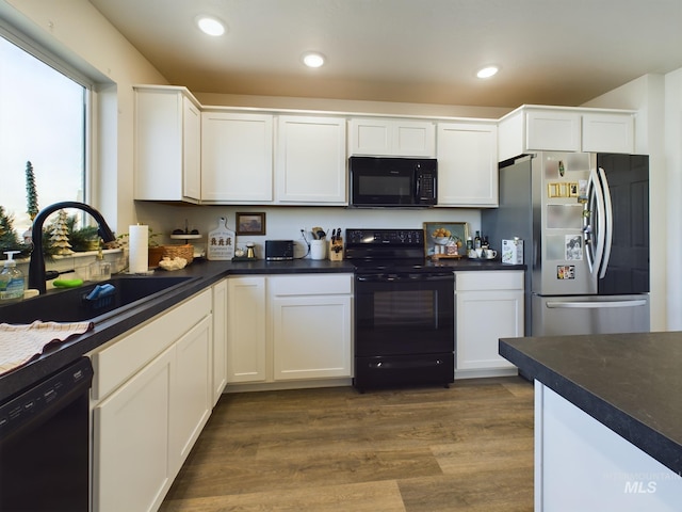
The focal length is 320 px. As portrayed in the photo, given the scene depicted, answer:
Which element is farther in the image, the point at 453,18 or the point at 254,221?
the point at 254,221

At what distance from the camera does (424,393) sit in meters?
2.25

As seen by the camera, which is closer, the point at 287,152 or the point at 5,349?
the point at 5,349

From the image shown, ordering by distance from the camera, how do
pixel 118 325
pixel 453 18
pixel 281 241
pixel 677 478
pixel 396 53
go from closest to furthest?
1. pixel 677 478
2. pixel 118 325
3. pixel 453 18
4. pixel 396 53
5. pixel 281 241

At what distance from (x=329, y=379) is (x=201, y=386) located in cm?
97

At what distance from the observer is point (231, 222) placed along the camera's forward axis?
2.77 m

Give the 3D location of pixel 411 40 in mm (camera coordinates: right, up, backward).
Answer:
(456, 1387, -2029)

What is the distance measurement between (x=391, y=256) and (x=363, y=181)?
0.73m

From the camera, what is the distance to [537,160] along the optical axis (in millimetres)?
2281

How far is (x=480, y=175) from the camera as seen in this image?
2697 mm

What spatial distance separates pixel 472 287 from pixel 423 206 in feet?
2.48

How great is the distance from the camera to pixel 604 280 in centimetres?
229

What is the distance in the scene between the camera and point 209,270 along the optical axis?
2027 mm

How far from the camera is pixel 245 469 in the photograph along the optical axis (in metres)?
1.51

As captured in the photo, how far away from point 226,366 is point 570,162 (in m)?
2.81

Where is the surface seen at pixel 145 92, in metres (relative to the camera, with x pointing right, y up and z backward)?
(-1.30, 1.09, -2.10)

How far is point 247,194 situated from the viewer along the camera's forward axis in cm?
248

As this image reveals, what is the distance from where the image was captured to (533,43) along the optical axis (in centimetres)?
206

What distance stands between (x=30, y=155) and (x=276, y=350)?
5.46 feet

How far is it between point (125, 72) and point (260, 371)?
2136 mm

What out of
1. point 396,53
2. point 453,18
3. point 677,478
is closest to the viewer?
point 677,478

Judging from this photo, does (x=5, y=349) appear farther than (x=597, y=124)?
No

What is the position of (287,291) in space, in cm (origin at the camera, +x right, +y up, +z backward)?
(-37, -25, -218)
